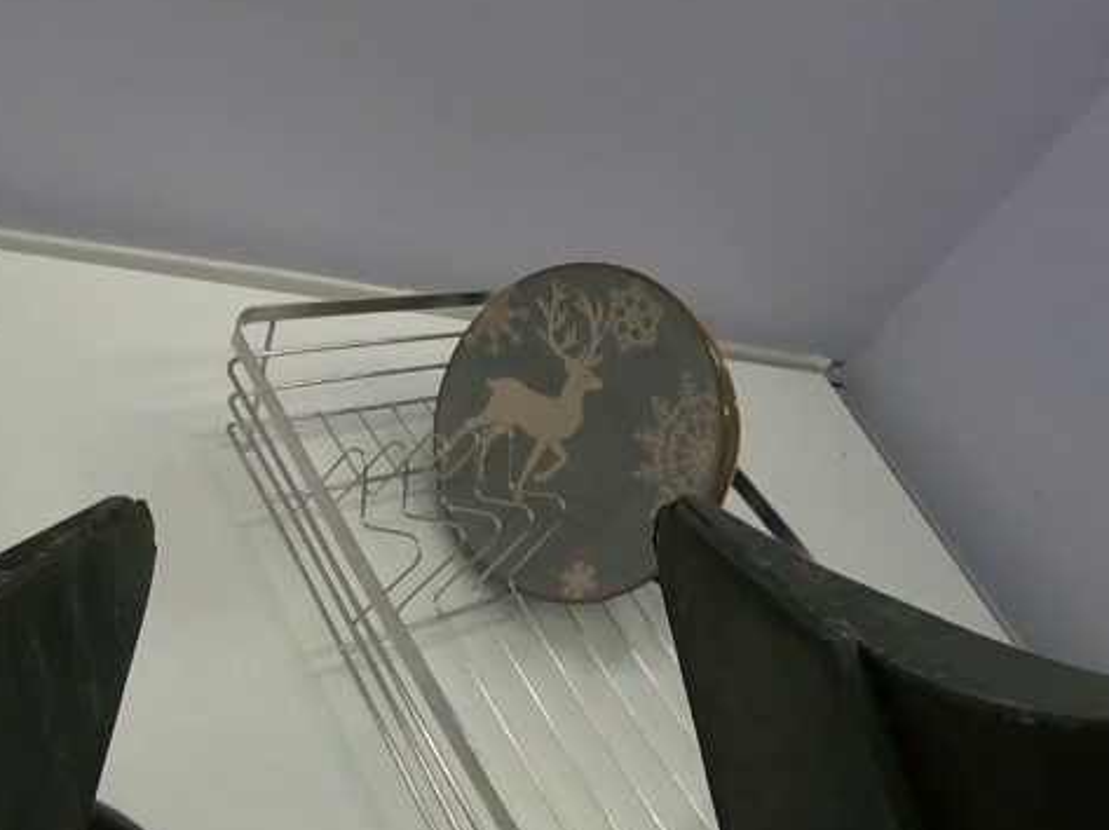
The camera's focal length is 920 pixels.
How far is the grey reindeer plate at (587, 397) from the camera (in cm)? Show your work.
Physical span ~ 20.8 cm
Edge pixels: (469, 550), (686, 310)
Span in pixels = sqrt((686 - 469)**2 + (550 - 310)**2) = 324 px
Distance from the camera = focal length * physical span / span in pixels = 920 * 20.8 / 324 = 59.1 cm
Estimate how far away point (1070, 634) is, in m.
0.827
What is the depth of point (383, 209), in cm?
75.0
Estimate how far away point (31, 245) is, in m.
0.655
